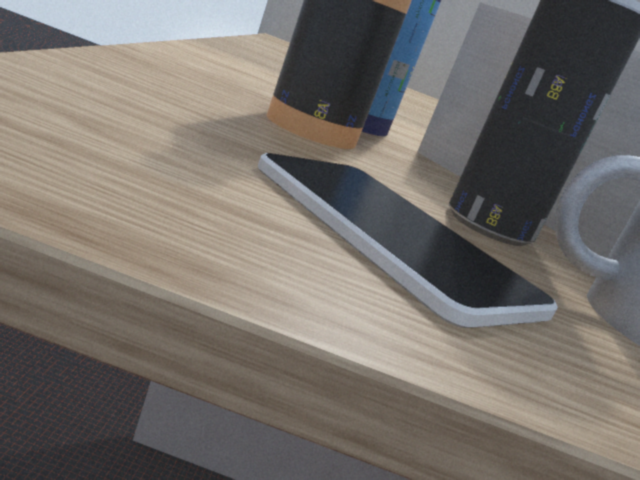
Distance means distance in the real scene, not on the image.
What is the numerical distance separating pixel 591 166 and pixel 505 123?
6.6 cm

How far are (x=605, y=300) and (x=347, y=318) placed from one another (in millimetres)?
151

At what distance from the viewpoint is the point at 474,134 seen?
1.550 feet

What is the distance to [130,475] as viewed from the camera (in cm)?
122.0

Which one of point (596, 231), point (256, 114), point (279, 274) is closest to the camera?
point (279, 274)

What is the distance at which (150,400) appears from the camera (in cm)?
126.7

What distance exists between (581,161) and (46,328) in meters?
0.345

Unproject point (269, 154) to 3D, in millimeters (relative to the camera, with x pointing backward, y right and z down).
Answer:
(-313, -25, -42)

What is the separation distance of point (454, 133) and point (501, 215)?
16.2cm

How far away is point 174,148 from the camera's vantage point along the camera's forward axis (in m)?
0.297

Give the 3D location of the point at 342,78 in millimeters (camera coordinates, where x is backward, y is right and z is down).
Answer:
(-401, 14, -102)

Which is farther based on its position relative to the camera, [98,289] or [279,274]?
[279,274]

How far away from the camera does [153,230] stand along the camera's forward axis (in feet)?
0.683

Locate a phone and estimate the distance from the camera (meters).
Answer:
[410, 245], 0.260 meters

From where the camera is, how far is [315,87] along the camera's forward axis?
403mm

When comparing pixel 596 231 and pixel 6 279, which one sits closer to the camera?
pixel 6 279

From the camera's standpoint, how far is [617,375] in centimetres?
23.4

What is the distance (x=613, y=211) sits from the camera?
39.5 centimetres
